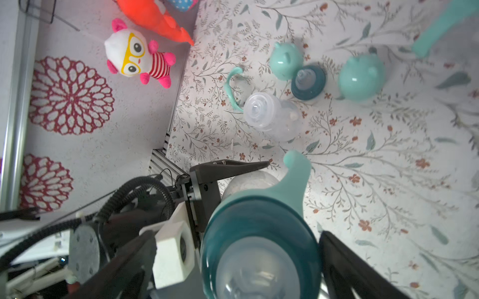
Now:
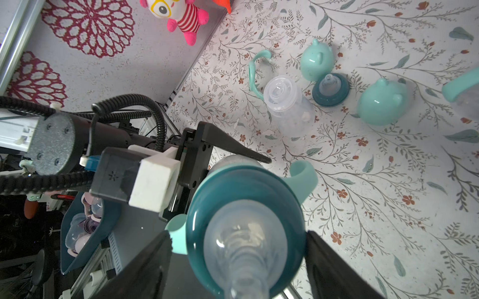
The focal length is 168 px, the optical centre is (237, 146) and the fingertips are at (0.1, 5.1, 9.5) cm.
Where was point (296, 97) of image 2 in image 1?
[275, 109]
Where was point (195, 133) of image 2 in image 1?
[191, 181]
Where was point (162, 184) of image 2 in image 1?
[174, 254]
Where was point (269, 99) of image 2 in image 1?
[250, 119]
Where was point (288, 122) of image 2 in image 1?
[278, 128]
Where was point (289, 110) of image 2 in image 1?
[273, 121]
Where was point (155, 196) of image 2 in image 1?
[174, 269]
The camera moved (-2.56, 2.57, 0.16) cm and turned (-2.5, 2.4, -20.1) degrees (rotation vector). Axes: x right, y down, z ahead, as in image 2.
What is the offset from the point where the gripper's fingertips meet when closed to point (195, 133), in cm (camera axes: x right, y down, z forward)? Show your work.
Same point in image 1: (191, 181)
Lens distortion: small, but non-square pixels can throw off triangulation
Depth ≈ 18.4 cm
Right of the camera = (x - centre x) × depth / focal length = (195 - 237) × 18.4 / 168 = -4.6 cm
Down from the camera = (y - centre y) × depth / focal length = (133 - 146) × 18.4 / 168 = -1.4 cm
Offset = (right, down, depth) - fingertips = (-4.6, -1.4, 18.4) - (0.1, 5.1, 9.5) = (-4.7, -6.5, 8.9) cm
Between the fingers? no
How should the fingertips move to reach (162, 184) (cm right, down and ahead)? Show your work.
Same point in image 1: (174, 254)
Lens distortion: small, but non-square pixels can throw off triangulation
Depth ≈ 12.5 cm
Right of the camera ≈ -5.6 cm
Down from the camera ≈ 2.6 cm
Offset = (right, down, depth) - fingertips = (-5.6, 2.6, 12.5) - (0.1, 5.1, 9.5) = (-5.7, -2.5, 3.0) cm
Between the fingers? no
